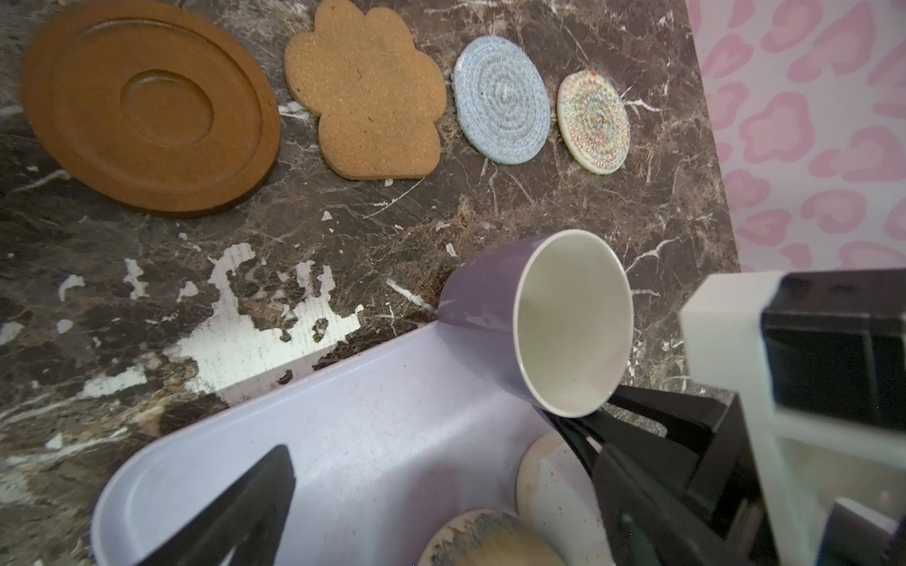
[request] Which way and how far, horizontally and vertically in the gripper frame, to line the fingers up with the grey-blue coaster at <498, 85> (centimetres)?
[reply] Right 5.5 cm; up 10.8 cm
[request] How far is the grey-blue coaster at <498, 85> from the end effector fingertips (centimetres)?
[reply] 28.8 cm
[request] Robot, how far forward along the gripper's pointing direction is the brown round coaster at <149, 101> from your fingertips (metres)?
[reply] 0.135 m
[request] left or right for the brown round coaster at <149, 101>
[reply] Left
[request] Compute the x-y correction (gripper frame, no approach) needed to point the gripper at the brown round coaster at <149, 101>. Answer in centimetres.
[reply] Left 15.6 cm; up 9.3 cm
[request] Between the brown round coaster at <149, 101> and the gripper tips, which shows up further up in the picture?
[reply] The brown round coaster at <149, 101>
